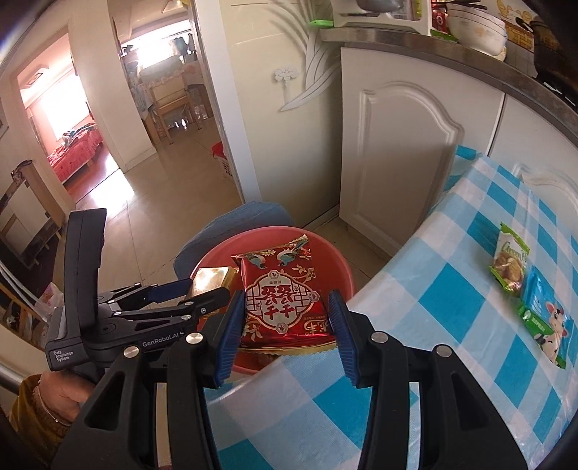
Camera distance of the spot at pixel <465, 126>? Answer: 29.1 cm
Quick check: how far is the spot at pixel <465, 126> from the spot at pixel <267, 226>? Answer: 45.3 cm
So how far away from us is the spot at pixel <107, 265> in this picture? Answer: 100.3 cm
The spot at pixel <128, 141> to the spot at pixel <208, 274>, how far? Answer: 235.5 cm
Estimate depth: the spot at pixel <208, 274>. Answer: 22.5 cm
How far away from the viewer does the spot at pixel <428, 167> sit? Answer: 42.6 cm
what's the real distance the spot at pixel <107, 265> to the spot at pixel <428, 167> Answer: 157.8 cm
From where this photo was taken, how far away is the spot at pixel <408, 246>? Answer: 19.0 cm
